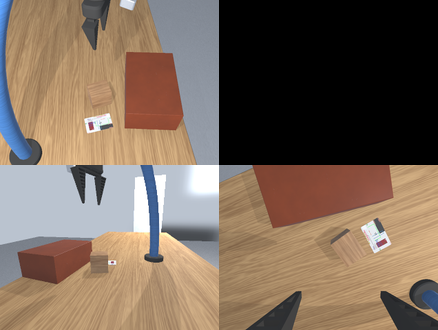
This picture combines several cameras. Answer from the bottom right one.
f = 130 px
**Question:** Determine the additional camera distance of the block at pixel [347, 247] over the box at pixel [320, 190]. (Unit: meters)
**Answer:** 0.05 m

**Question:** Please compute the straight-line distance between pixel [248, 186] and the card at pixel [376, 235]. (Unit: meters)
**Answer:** 0.37 m

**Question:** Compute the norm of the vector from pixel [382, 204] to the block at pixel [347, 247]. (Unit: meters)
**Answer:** 0.16 m

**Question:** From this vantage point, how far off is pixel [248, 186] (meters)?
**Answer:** 0.34 m

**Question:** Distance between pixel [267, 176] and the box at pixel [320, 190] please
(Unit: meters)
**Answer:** 0.10 m

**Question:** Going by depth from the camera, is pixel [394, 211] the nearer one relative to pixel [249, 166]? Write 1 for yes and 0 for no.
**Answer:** 1

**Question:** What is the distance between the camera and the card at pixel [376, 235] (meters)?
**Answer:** 0.36 m

